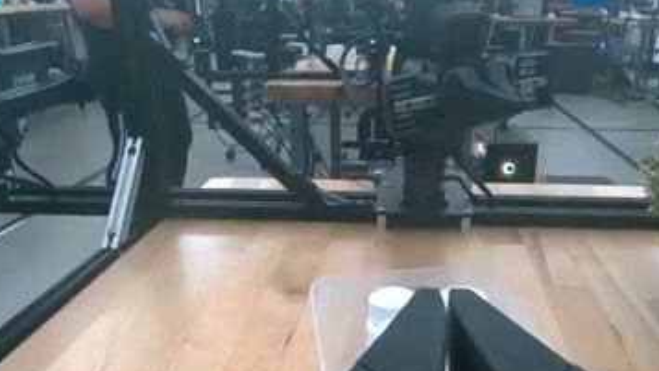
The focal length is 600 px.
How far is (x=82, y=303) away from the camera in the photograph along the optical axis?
0.60m

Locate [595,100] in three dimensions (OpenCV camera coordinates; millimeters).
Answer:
(2080, -665, 4564)

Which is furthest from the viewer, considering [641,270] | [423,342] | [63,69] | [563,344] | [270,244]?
[63,69]

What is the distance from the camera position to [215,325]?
0.55 m

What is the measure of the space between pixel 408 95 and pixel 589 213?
0.34 metres

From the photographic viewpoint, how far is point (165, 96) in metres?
0.80

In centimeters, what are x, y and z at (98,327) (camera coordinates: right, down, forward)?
(-20.6, 12.9, 55.3)

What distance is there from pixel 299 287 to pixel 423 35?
29.3 centimetres

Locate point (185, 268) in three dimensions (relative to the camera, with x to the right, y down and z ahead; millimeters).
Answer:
(-157, 92, 673)

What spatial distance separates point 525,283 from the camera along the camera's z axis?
0.61 metres

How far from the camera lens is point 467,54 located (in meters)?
0.61

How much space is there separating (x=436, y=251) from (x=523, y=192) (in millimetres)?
238

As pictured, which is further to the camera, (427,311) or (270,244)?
(270,244)

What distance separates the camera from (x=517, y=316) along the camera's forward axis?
1.783ft

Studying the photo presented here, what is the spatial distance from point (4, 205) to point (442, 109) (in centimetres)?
62.2

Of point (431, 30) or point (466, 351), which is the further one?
point (431, 30)

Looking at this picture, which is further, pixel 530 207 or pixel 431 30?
pixel 530 207

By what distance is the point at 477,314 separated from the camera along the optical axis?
8.8cm

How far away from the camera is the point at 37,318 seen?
56.8 cm

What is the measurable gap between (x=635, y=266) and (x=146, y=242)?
57.6 cm

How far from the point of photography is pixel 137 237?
0.77 meters

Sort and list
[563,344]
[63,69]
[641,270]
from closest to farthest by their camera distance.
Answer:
1. [563,344]
2. [641,270]
3. [63,69]
